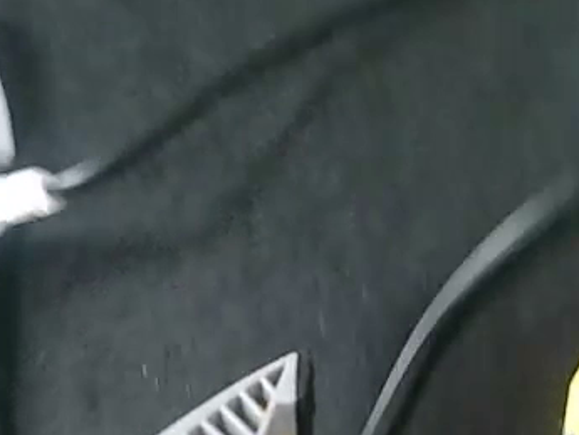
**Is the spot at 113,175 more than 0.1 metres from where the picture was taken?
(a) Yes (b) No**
a

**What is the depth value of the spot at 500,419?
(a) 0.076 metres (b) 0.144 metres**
b

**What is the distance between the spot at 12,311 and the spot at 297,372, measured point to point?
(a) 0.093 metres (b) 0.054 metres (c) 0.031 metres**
a

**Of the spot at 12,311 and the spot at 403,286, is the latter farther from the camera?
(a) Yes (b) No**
b

